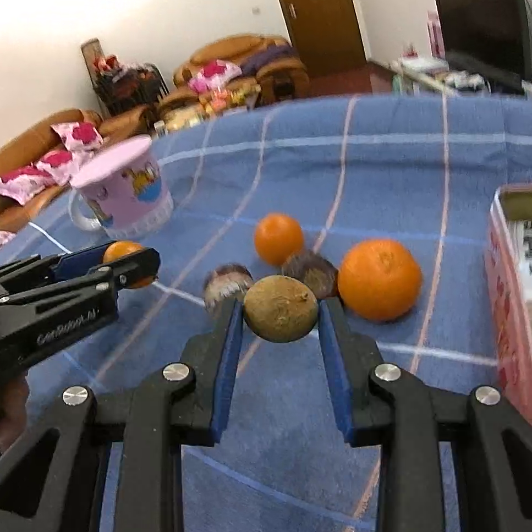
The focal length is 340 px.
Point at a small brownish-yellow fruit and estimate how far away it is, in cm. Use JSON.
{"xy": [280, 307], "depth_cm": 11.2}
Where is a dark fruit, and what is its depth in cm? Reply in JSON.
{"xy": [308, 267], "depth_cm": 19.8}
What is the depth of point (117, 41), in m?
3.624
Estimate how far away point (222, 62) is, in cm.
329.1
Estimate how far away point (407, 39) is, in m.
2.584
